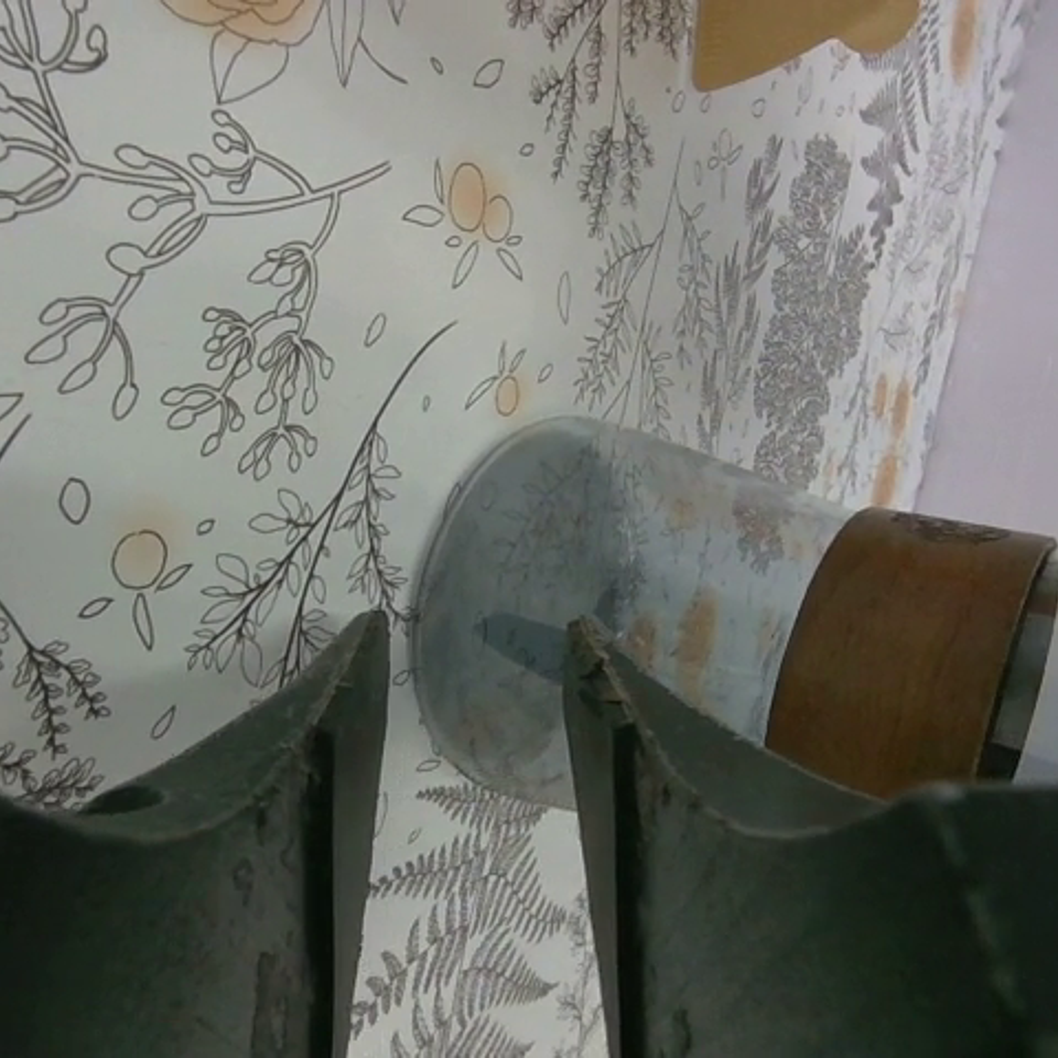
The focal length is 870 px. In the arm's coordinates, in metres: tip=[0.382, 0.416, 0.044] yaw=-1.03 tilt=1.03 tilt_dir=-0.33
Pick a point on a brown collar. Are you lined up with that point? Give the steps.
Brown collar: pixel (898, 651)
Where the gripper would land if lowered vertically: (355, 597)
Offset right in the image ~ 0.023 m
Offset up in the image ~ 0.006 m, after correcting for the viewing angle (in raw pixels, the point is below the landing spot)
Image right, in the arm's axes = (cos(yaw), sin(yaw)) = (cos(-1.03), sin(-1.03)) = (0.515, -0.857)
Image up, in the arm's axes = (-sin(yaw), cos(yaw)) = (0.857, 0.515)
Move = offset right * image right + offset up * image up = 0.023 * (0.515, -0.857) + 0.006 * (0.857, 0.515) = (0.017, -0.017) m
Goal = tip + move = (0.382, 0.416) + (0.017, -0.017) = (0.399, 0.399) m
Length of the move = sqrt(0.017**2 + (-0.017)**2) = 0.024 m
Lined up (within 0.02 m)? 0.024 >= 0.02, so no
